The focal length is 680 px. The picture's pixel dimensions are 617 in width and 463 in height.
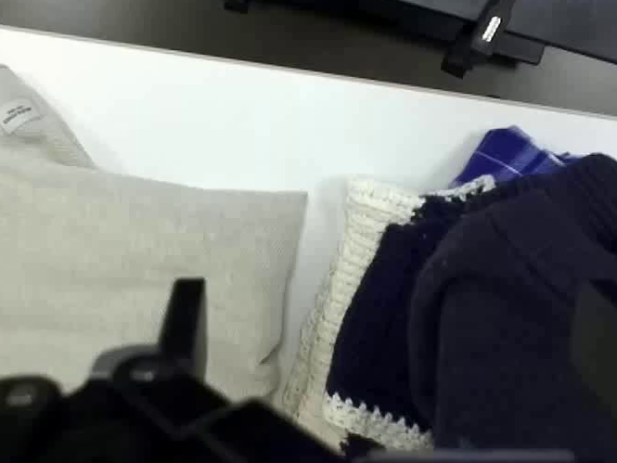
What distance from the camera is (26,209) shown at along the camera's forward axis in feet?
1.490

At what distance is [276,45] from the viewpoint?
1.297 m

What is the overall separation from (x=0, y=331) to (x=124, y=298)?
0.108m

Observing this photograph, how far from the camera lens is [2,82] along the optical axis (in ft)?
1.526

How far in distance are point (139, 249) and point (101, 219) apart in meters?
0.032

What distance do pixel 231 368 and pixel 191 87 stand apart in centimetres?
20.4

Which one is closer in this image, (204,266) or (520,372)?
(520,372)

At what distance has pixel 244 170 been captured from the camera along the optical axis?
1.629 ft

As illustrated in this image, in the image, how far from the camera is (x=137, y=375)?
0.365 feet

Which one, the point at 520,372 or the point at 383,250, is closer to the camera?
the point at 520,372

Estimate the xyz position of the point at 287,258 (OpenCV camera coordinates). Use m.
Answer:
(-0.016, 0.019, 0.475)

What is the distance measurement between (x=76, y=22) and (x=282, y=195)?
1019mm

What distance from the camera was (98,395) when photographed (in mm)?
112

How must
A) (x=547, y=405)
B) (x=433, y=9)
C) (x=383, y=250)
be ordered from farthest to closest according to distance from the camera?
(x=433, y=9), (x=383, y=250), (x=547, y=405)

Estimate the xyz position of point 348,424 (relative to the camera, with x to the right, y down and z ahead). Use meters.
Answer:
(0.025, 0.125, 0.444)

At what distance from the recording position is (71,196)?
44.7 centimetres

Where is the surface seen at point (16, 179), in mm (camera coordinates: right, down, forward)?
(-200, -36, 452)

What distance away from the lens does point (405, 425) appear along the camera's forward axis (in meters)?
0.436

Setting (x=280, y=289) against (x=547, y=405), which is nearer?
(x=547, y=405)

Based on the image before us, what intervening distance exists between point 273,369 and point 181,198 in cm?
14.5

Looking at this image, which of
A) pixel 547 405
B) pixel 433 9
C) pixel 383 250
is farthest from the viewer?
pixel 433 9

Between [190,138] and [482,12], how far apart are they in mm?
239

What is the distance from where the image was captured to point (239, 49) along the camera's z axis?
1.301 metres
